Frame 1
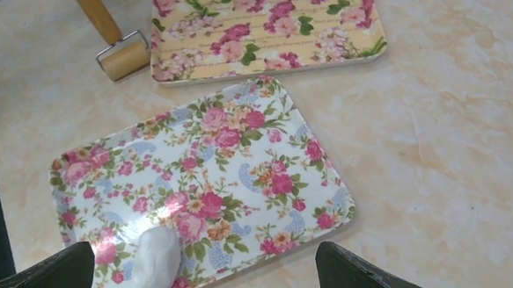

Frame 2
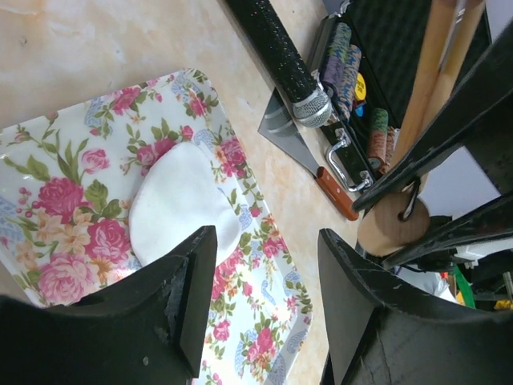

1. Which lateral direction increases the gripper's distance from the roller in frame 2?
left
